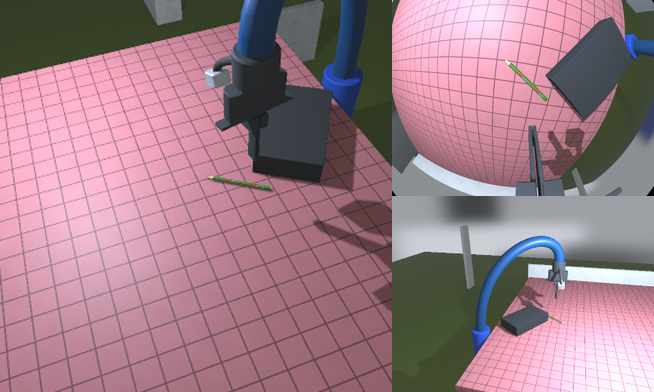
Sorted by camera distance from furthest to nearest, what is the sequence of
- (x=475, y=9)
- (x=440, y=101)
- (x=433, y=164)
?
1. (x=433, y=164)
2. (x=440, y=101)
3. (x=475, y=9)

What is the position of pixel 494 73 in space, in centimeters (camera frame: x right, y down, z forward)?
(-6.1, -5.3, 20.8)

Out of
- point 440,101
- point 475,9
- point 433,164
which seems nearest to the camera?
point 475,9

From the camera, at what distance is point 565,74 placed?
0.161 meters

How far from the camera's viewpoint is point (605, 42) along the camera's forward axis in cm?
13.4

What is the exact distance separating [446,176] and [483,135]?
1.935 ft

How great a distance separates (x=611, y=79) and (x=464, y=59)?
346 mm

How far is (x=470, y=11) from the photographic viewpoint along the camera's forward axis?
14.7 centimetres

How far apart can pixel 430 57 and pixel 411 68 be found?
0.443 feet

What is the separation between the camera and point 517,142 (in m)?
0.287

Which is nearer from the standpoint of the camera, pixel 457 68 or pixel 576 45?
pixel 576 45

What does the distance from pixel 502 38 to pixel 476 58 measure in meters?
0.071

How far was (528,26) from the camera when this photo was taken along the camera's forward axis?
0.171 meters

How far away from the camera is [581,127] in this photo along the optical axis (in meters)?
0.276

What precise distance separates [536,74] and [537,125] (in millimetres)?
134

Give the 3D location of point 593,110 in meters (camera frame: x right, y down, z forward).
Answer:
(0.162, 0.030, 0.193)

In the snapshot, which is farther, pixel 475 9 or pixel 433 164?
pixel 433 164

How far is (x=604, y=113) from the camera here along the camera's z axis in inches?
10.29

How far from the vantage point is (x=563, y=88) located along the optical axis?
0.171 metres

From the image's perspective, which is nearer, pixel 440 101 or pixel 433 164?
pixel 440 101

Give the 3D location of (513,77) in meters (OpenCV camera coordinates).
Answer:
(-0.021, -0.045, 0.212)

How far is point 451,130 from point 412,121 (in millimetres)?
298

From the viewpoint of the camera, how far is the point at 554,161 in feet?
1.128
